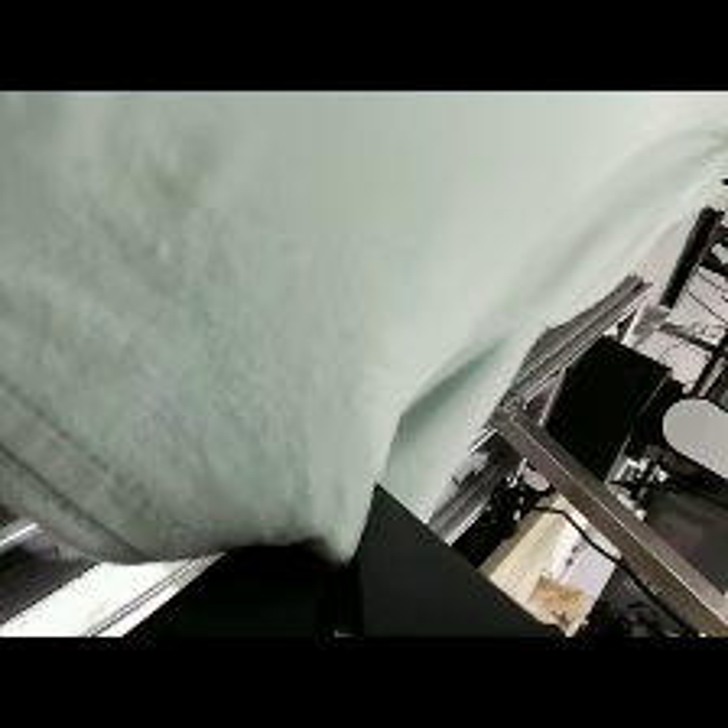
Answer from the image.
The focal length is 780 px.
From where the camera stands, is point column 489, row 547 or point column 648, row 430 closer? Point column 648, row 430.
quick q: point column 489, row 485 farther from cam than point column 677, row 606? Yep.
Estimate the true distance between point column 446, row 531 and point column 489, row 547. 5.8in.
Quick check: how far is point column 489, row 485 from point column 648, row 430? 6.0in.
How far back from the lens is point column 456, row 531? 27.6in.
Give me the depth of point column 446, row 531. 27.5in.
